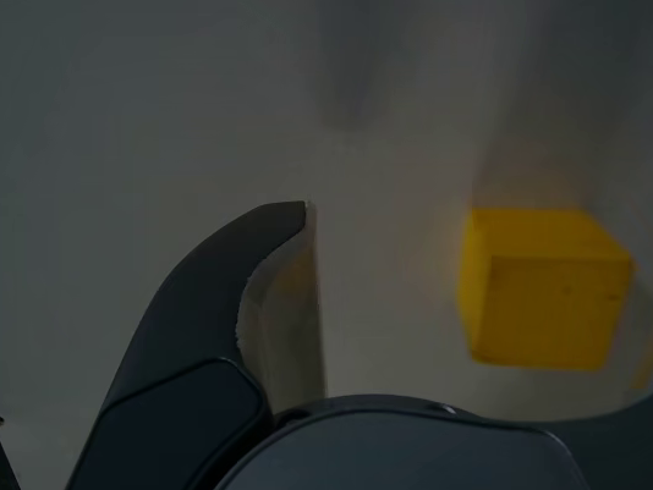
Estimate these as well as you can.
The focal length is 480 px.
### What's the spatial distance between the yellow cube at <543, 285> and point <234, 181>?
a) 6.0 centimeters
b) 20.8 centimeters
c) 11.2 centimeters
c) 11.2 centimeters

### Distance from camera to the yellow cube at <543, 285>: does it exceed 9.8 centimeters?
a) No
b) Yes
b) Yes

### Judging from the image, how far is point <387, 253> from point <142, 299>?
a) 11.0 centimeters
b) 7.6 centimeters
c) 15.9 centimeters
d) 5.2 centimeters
a) 11.0 centimeters

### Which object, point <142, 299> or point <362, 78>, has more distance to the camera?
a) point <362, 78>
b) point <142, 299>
b) point <142, 299>

